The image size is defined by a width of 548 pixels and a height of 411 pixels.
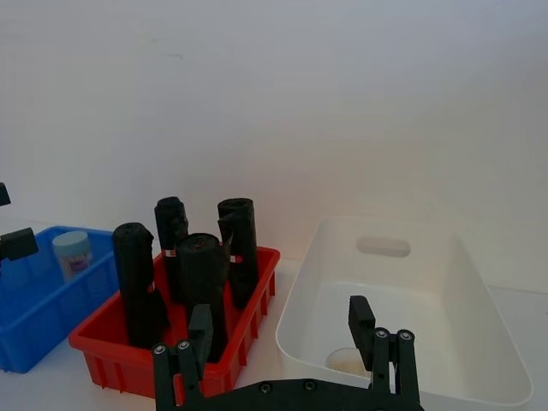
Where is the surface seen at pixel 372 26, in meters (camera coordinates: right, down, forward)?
(0.137, -0.244, 0.456)

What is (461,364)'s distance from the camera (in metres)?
0.376

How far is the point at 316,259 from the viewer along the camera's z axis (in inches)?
19.29

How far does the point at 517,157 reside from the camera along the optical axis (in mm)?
464

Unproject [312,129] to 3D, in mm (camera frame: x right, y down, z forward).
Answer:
(63, -120, 530)

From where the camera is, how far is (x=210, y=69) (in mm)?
541

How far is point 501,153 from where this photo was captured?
468 millimetres

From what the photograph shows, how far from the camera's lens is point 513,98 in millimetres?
441

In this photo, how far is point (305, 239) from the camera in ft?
1.991

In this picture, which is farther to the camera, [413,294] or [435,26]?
[413,294]

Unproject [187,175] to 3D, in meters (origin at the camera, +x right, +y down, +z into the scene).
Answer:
(-0.157, -0.057, 0.624)

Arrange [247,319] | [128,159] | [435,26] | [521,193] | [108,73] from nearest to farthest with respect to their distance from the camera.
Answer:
[247,319], [435,26], [521,193], [108,73], [128,159]

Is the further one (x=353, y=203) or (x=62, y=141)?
(x=62, y=141)

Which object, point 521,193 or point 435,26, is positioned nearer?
point 435,26

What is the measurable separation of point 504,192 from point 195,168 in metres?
0.497

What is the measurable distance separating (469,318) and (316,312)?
0.637 feet

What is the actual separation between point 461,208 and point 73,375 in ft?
1.869

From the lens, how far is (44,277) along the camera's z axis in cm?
56.7

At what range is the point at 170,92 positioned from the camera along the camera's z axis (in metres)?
0.574

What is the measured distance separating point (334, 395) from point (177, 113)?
55.6cm

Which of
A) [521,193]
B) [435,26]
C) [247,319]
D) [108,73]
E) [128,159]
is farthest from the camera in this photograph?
[128,159]

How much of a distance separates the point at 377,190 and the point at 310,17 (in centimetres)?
27.4

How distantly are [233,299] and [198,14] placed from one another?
434 mm
